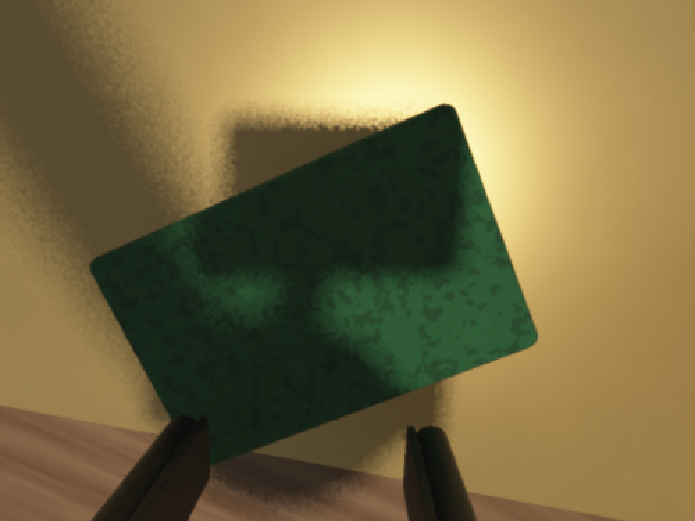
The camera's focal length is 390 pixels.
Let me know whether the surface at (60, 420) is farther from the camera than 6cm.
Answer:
yes
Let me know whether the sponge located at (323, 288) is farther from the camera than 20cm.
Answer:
no
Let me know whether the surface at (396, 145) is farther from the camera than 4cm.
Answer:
yes
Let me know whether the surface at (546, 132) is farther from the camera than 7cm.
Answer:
yes
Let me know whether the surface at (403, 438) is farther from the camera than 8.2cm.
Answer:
yes
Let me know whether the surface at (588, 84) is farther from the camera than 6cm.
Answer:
yes
